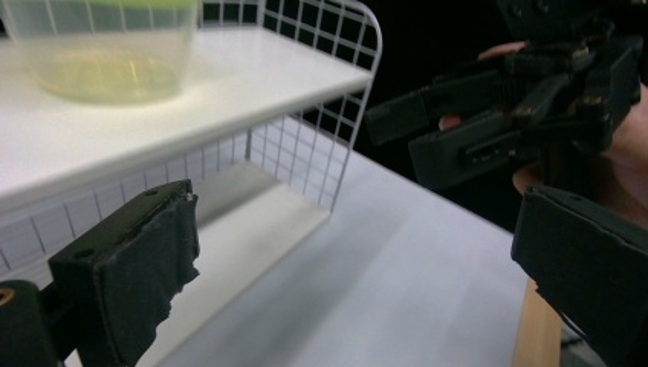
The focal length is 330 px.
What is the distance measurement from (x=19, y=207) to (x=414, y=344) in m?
0.33

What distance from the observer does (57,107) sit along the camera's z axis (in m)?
0.17

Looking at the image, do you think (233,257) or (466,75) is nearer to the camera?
(466,75)

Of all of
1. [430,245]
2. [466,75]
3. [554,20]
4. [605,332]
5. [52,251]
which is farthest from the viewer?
[430,245]

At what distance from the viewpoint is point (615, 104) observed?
0.14m

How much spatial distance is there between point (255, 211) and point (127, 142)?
25.6 centimetres

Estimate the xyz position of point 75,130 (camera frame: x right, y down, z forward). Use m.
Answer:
(-0.115, -0.025, 0.153)

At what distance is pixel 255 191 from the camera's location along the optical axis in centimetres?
43.2

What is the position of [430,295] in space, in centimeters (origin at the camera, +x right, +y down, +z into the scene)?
(12.2, 12.8, 37.9)

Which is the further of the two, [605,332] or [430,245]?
[430,245]

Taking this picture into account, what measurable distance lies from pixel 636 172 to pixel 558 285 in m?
0.16

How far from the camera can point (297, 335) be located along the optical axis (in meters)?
0.31

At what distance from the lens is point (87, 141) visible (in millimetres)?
148

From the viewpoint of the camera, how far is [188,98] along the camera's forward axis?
0.663 feet

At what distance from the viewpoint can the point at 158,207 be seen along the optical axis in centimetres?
7.5

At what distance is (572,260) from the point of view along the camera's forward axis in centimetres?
7.4

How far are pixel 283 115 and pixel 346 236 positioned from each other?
0.754 feet
